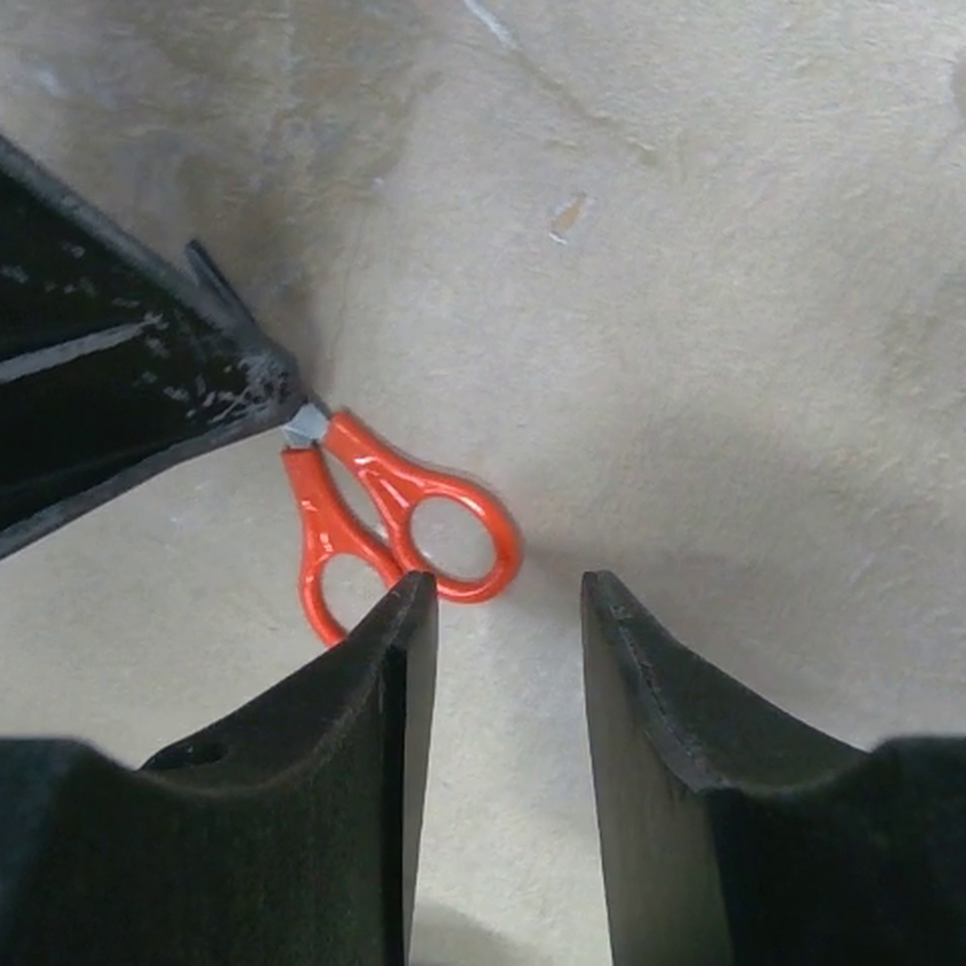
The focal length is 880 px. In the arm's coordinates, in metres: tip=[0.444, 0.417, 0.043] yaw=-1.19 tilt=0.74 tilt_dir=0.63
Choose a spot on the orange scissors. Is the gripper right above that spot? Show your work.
Orange scissors: pixel (397, 481)
Spot straight below the gripper: (534, 554)
Gap right in the picture ≈ -0.028 m
Gap up in the picture ≈ 0.013 m
Picture right, in the arm's axes = (cos(yaw), sin(yaw)) = (cos(-1.19), sin(-1.19)) = (0.372, -0.928)
Picture up, in the arm's axes = (-sin(yaw), cos(yaw)) = (0.928, 0.372)
Move = gap right × picture right + gap up × picture up = -0.028 × (0.372, -0.928) + 0.013 × (0.928, 0.372) = (0.002, 0.031) m
Target = tip + move = (0.444, 0.417) + (0.002, 0.031) = (0.446, 0.448) m
Distance to move = √(0.002² + 0.031²) = 0.031 m
Lined up (within 0.02 m)? 0.031 ≥ 0.02, so no
